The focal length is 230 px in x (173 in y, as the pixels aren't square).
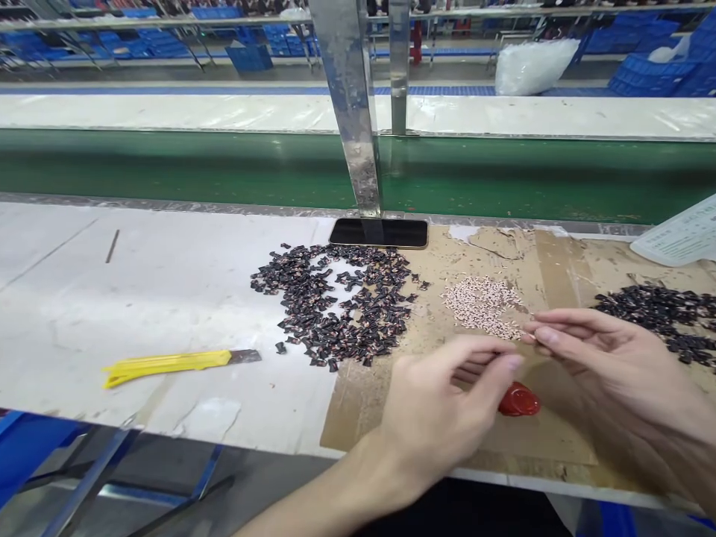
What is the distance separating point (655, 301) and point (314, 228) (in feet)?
1.69

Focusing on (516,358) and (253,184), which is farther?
(253,184)

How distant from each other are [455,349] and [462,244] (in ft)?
0.85

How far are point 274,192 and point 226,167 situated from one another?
18.6 centimetres

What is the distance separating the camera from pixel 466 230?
371 millimetres

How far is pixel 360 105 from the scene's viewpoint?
0.24m

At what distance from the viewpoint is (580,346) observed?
154 mm

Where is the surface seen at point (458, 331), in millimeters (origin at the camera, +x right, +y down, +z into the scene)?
(126, 104, 274)

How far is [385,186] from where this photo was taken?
500 mm

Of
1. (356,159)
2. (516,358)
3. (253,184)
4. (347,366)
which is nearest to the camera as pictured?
(516,358)

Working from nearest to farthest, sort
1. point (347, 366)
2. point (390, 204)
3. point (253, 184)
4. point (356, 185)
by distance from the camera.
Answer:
point (347, 366) → point (356, 185) → point (390, 204) → point (253, 184)

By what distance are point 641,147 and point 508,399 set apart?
81.8 centimetres

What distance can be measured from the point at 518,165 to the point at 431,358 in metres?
0.62

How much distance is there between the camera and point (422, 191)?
473 mm

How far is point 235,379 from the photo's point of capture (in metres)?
0.29

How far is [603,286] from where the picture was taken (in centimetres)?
27.6

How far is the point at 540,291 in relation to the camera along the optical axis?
289 mm

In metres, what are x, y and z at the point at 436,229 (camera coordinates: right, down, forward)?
(0.137, -0.089, 0.380)

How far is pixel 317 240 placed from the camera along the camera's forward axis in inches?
15.90

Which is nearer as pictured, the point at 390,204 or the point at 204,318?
the point at 204,318

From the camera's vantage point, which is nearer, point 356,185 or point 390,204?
point 356,185

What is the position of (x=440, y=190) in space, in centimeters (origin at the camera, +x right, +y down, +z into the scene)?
(17.6, -21.8, 46.7)

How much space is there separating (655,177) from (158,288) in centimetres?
97.6
